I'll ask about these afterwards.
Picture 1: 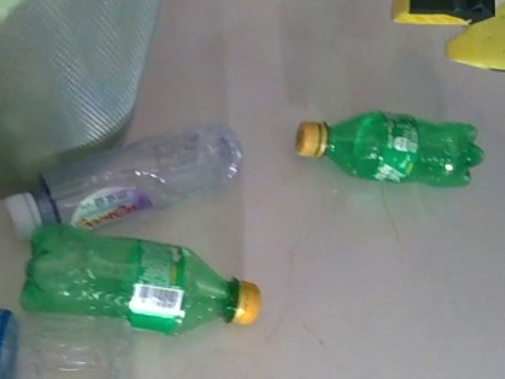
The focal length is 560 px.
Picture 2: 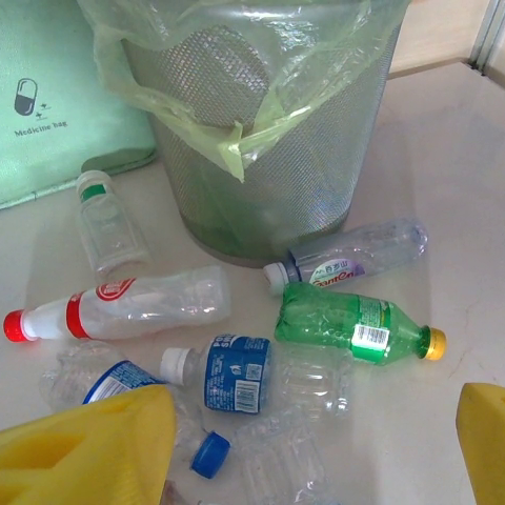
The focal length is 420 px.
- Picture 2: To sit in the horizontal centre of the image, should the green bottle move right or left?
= left
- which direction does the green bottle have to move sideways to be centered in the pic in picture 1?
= right
